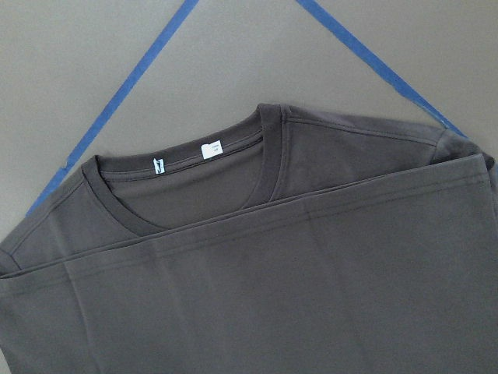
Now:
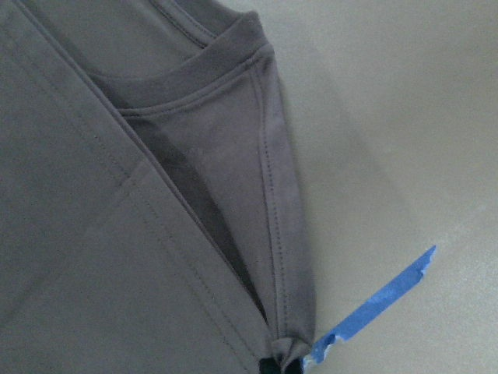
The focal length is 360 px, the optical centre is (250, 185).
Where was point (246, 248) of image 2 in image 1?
out of view
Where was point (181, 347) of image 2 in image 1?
out of view
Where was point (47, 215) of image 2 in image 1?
out of view
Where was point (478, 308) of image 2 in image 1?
out of view
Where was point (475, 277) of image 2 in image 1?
out of view
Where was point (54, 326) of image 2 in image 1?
out of view
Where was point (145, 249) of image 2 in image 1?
out of view
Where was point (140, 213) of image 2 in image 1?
out of view
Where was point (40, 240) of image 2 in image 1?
out of view
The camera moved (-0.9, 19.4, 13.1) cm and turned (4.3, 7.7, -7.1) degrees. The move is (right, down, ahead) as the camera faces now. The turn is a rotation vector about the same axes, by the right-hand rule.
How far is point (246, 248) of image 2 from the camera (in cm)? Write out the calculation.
Match in image 1: out of view, so can't triangulate
Depth by eye ≈ 18.5 cm
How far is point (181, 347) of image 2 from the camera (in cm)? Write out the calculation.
Match in image 1: out of view, so can't triangulate
Depth by eye ≈ 18.6 cm
